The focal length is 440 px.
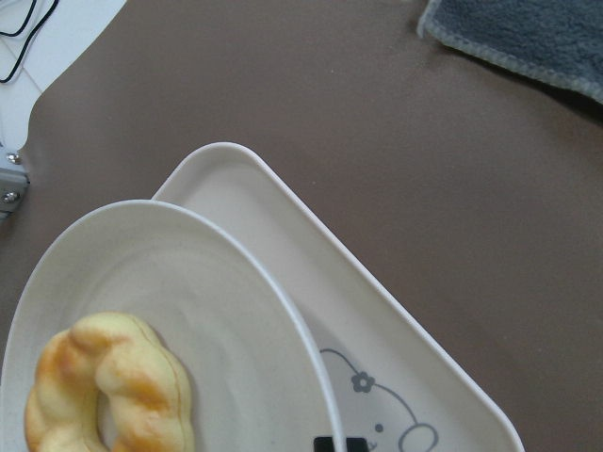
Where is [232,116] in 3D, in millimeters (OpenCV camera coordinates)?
(-39, -60, 240)

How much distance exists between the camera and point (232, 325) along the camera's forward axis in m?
0.188

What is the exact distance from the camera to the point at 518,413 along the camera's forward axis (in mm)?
176

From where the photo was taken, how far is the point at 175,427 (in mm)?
182

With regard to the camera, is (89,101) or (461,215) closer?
(461,215)

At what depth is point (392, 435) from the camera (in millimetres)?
191

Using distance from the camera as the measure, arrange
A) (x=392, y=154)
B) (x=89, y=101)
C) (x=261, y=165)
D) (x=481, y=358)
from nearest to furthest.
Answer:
1. (x=481, y=358)
2. (x=392, y=154)
3. (x=261, y=165)
4. (x=89, y=101)

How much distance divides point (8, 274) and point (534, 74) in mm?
336

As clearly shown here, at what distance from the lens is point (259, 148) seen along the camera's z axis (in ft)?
0.761

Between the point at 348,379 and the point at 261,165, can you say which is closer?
the point at 348,379

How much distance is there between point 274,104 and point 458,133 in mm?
94

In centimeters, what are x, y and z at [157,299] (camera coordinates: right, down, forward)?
(-6.9, 3.6, 20.8)

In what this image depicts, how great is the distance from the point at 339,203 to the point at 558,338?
0.354ft

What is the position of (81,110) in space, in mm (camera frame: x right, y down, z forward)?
(-145, -75, 285)

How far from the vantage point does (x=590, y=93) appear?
0.167 meters

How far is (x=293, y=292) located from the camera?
21.5 centimetres

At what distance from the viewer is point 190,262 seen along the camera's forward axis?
0.640 ft

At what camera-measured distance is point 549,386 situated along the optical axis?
0.173m

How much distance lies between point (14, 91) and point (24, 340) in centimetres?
35.3

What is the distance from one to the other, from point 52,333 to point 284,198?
0.143 m

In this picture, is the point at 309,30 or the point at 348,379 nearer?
the point at 348,379

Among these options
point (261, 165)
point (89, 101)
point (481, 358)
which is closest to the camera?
point (481, 358)

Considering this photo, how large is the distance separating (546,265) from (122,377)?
180 millimetres
